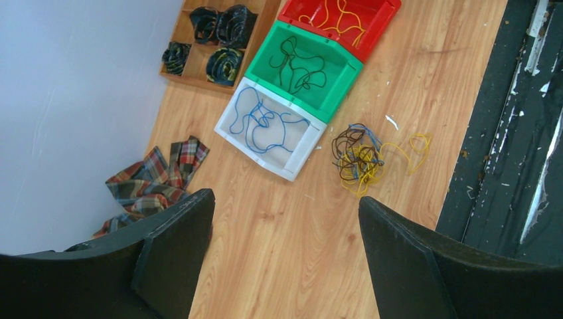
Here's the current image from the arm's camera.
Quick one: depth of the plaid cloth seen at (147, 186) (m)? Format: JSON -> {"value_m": 0.69}
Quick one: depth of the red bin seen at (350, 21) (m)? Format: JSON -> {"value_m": 0.55}
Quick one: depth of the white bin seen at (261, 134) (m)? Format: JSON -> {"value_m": 0.60}
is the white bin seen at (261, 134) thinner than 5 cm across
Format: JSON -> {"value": false}
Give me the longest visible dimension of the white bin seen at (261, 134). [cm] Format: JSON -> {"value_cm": 18}
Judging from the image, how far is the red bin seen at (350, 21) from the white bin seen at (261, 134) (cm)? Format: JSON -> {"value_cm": 28}
